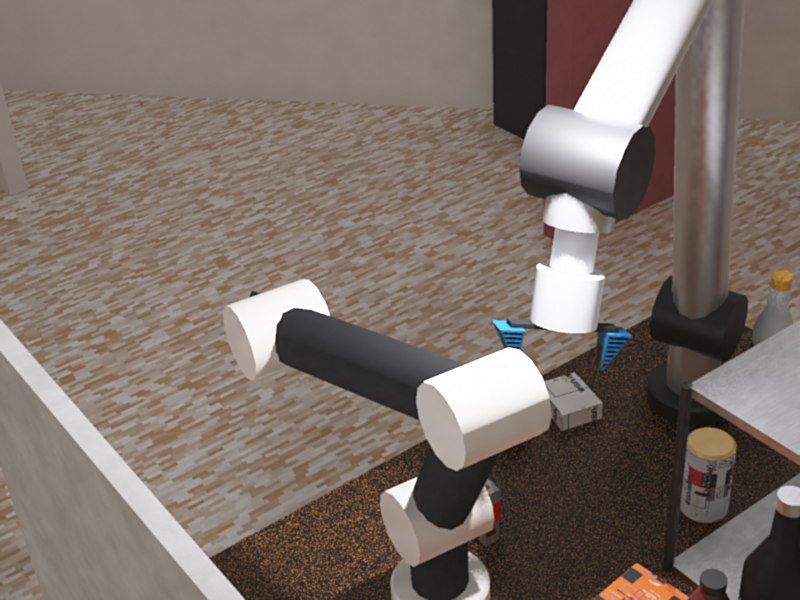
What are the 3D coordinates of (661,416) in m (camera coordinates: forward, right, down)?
(1.805, 0.400, 0.178)

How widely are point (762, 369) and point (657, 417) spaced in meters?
0.422

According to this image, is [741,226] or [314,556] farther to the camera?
[741,226]

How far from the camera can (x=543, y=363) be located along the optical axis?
3.134m

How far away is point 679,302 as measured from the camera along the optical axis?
1.706 metres

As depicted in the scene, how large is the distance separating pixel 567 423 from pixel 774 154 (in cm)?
256.5

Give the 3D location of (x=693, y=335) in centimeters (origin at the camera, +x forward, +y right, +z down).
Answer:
(171.1, 42.6, 5.2)

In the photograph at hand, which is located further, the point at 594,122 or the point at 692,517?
the point at 692,517

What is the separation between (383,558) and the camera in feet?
5.244

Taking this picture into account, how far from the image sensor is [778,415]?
1.331 metres

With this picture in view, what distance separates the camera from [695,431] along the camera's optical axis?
1595mm

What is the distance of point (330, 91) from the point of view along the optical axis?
4.560 m

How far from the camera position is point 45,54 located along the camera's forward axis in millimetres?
4730

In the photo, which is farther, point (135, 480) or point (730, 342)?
point (730, 342)

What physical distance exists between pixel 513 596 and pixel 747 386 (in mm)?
414

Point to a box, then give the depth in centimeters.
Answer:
(572, 401), 180.4 centimeters

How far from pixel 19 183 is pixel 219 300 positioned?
107.5 cm

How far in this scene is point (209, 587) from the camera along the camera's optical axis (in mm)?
844
